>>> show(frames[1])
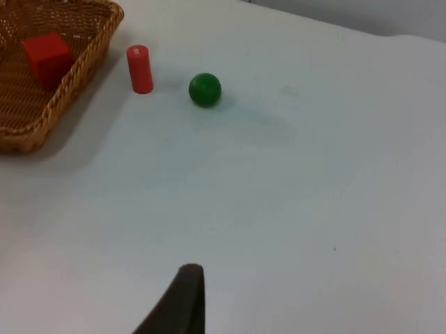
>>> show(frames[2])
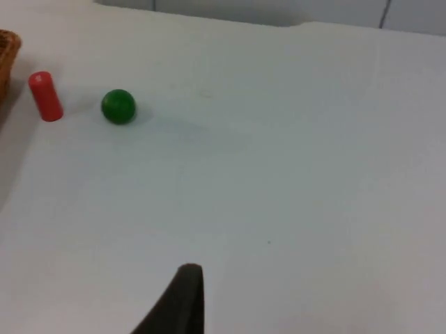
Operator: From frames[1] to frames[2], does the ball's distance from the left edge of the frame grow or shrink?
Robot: shrink
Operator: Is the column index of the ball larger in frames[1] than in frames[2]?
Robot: yes
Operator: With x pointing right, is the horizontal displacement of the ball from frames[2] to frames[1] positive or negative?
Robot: positive
